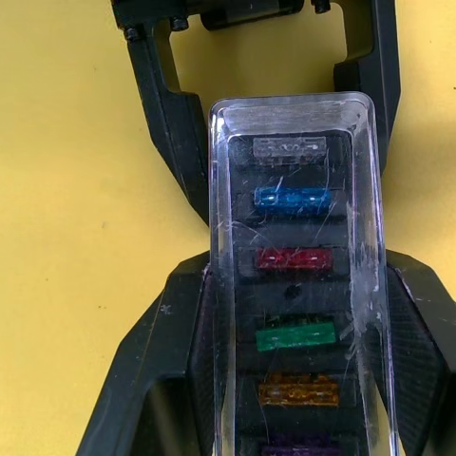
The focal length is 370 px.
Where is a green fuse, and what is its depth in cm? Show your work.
Pixel: (295, 334)
Edges: (257, 339), (334, 330)
Apparent size = sqrt((334 - 257)^2 + (339 - 330)^2) = 78 px
True size ≈ 1.7 cm
Distance from the camera = focal length * true size / apparent size = 370 * 1.7 / 78 = 8.1 cm
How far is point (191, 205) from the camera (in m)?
0.121
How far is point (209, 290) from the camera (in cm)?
8.0
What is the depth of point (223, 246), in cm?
8.7
